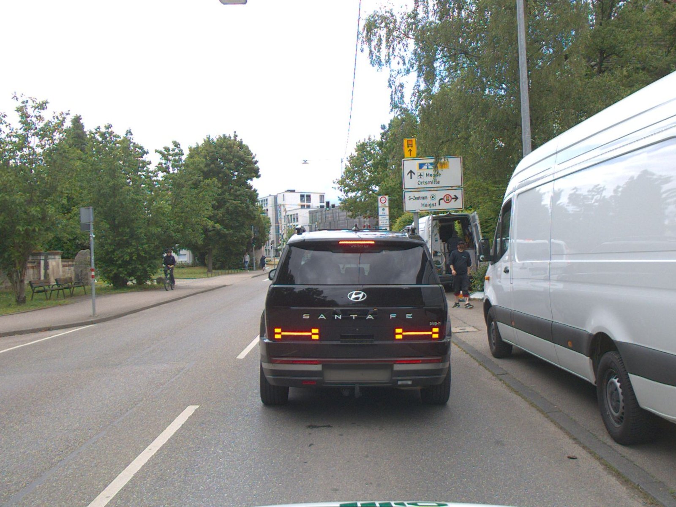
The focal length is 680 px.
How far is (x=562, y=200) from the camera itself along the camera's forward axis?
21.7ft

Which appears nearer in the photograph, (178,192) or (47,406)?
(47,406)

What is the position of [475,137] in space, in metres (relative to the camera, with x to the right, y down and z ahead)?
(3.96, -3.16, 19.44)

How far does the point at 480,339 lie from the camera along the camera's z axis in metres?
11.5

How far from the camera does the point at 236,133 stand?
61.2 meters

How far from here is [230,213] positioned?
59.0 meters

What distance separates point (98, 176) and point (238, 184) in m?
28.7

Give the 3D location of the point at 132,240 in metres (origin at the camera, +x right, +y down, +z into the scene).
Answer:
(-9.64, -0.59, 32.28)

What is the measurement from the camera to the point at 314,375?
600 cm

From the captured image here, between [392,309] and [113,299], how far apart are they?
73.8 feet

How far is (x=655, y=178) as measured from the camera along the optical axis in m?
4.64

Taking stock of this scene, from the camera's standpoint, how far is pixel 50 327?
16863 mm

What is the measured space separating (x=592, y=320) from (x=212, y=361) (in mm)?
5578

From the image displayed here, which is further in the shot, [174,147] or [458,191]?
[174,147]

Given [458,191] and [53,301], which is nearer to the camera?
[458,191]

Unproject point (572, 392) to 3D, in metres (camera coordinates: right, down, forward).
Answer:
(2.45, 1.38, 7.06)

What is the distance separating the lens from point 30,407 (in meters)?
7.22

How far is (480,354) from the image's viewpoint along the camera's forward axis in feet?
33.1

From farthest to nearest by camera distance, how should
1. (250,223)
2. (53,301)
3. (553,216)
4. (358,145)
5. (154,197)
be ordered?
(250,223)
(358,145)
(154,197)
(53,301)
(553,216)

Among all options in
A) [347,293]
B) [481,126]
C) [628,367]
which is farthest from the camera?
[481,126]

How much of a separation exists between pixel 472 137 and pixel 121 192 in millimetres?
20067

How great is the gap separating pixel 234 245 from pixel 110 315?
41.6 metres

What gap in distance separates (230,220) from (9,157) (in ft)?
122
